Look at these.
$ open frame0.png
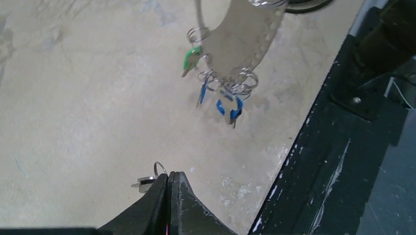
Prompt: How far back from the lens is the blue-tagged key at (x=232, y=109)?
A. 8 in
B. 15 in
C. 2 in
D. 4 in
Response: B.

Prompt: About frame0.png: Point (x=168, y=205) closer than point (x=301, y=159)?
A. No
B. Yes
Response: B.

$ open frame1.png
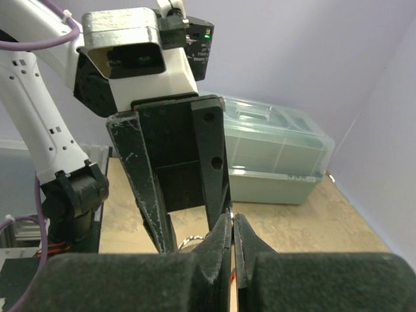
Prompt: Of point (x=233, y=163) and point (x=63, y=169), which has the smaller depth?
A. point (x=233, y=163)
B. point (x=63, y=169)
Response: B.

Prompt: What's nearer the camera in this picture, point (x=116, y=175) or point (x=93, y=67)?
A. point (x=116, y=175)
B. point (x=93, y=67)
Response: B.

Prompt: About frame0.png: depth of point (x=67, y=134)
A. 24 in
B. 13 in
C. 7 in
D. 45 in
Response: B.

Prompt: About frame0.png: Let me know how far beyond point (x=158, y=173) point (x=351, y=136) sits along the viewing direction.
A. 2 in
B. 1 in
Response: A.

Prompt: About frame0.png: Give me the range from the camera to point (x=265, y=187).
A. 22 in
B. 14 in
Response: B.

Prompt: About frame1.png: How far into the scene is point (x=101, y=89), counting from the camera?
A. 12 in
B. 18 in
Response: A.

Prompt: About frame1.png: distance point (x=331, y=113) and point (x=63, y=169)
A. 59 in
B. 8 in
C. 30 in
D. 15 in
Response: C.

